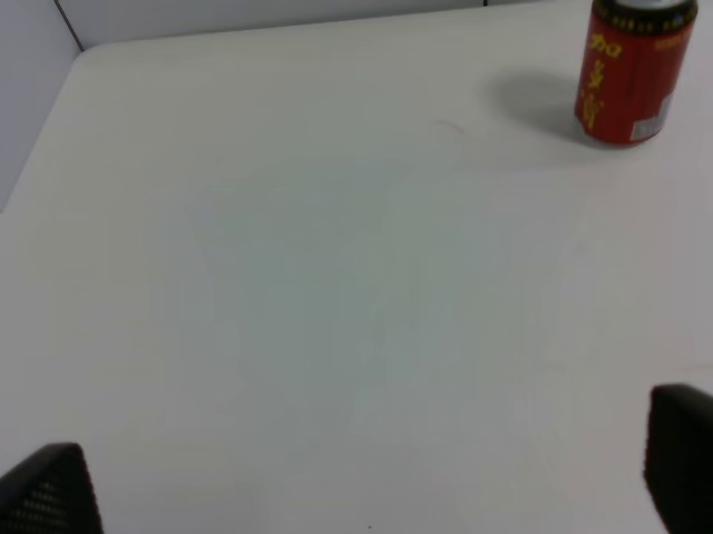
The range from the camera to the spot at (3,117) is 0.546 m.
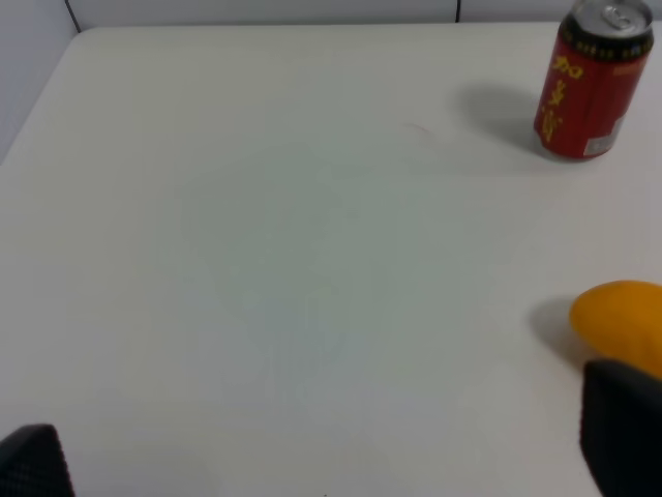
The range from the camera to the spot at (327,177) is 0.510 m.
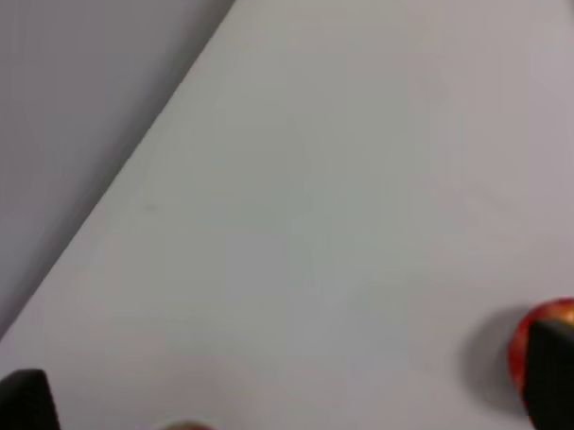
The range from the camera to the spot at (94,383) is 0.398 m.
